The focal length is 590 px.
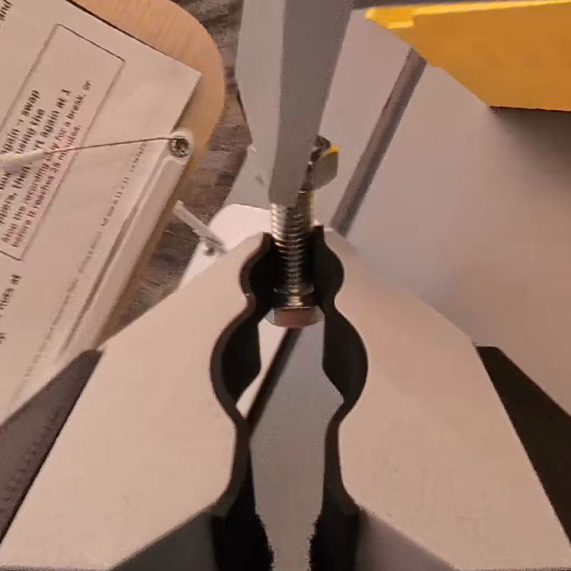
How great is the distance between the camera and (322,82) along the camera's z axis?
9.4 cm

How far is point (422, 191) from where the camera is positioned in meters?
0.382

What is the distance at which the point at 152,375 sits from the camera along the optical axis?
9.1 cm

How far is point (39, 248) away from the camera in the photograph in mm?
329

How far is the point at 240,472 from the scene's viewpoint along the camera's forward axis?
2.97 inches
